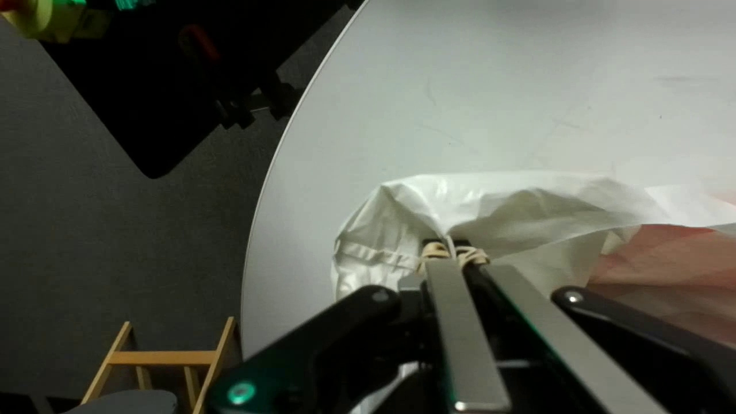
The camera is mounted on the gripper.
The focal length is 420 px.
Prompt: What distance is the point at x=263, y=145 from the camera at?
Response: Approximately 1.30 meters

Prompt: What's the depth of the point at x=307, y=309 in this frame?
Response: Approximately 0.35 meters

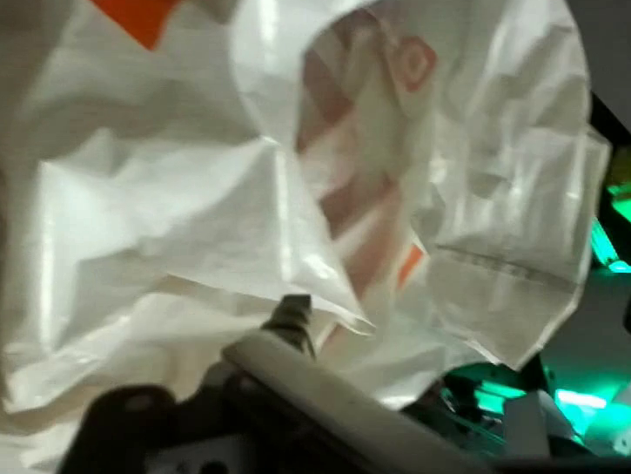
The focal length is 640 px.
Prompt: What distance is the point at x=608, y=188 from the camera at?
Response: Approximately 0.65 meters

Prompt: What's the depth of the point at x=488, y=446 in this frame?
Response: Approximately 0.56 meters

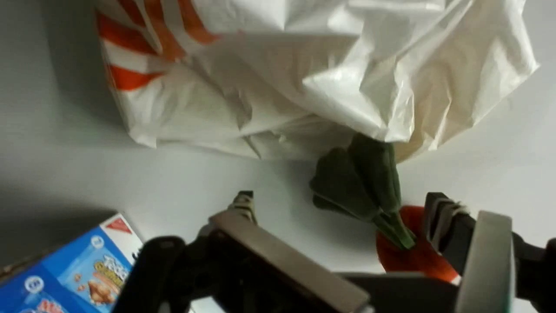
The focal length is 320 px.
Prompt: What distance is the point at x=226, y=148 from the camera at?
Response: Approximately 0.39 meters

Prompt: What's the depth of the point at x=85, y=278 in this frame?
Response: Approximately 0.37 meters

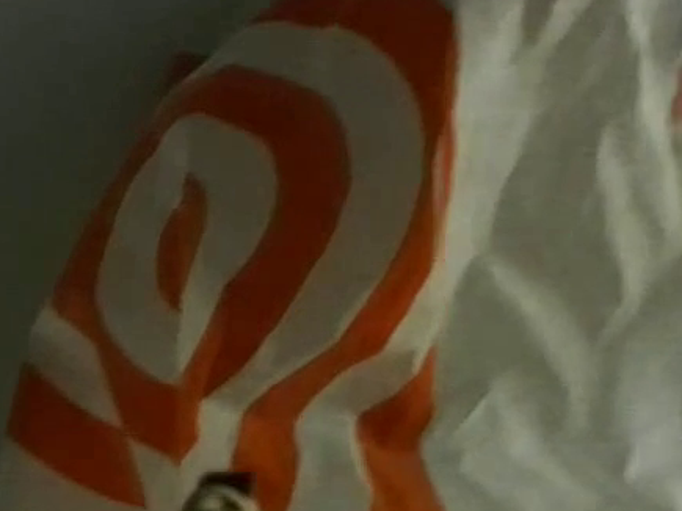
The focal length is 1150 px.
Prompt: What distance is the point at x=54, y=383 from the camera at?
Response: Approximately 0.37 meters

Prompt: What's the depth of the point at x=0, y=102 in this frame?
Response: Approximately 0.51 meters

